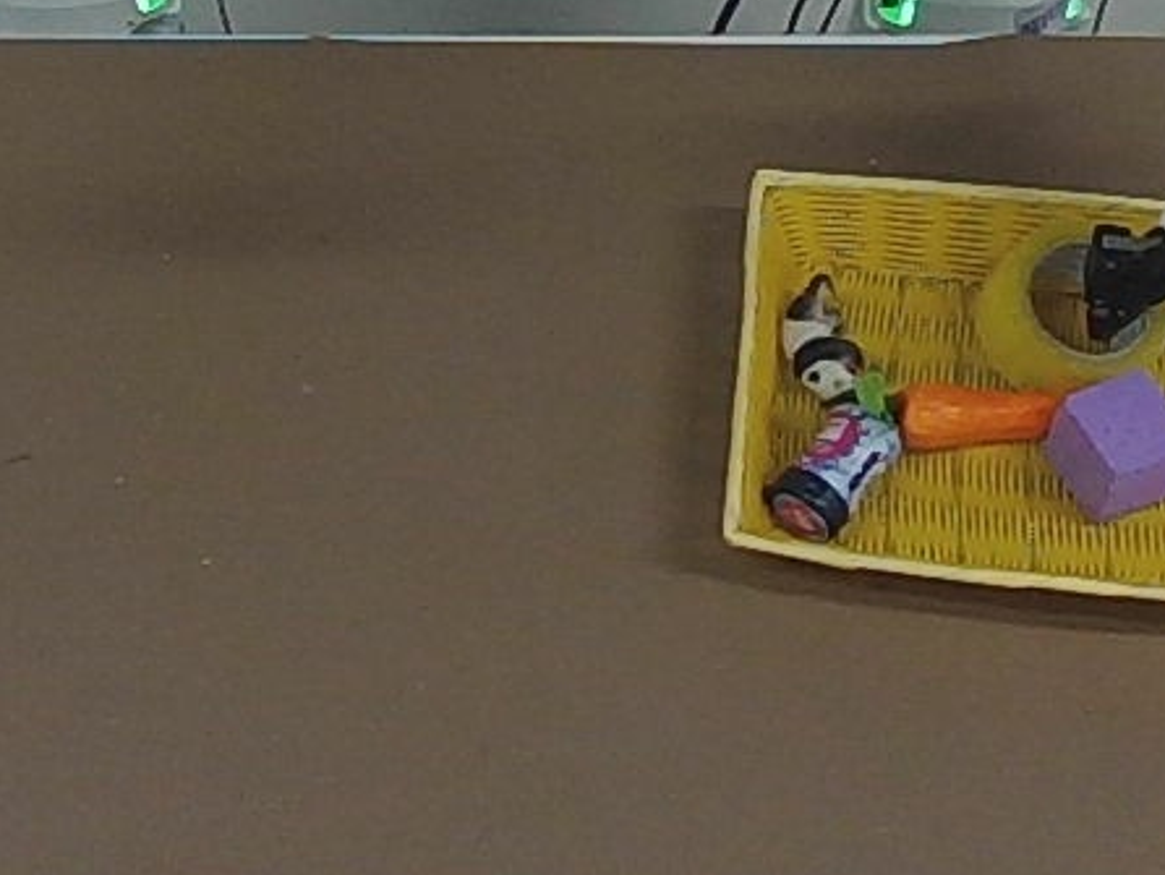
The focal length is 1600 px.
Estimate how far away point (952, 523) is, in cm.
99.2
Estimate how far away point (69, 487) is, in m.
1.007
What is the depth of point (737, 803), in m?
0.893
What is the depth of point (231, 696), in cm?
92.6
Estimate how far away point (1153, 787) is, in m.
0.900
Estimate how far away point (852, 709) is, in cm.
92.6
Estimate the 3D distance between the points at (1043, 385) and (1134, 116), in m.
0.302
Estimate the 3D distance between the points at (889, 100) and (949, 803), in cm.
54.6
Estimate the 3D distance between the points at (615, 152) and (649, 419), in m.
0.235
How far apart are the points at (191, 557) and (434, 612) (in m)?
0.154
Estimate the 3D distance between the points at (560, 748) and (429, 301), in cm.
33.0
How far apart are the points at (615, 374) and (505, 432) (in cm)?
8.7
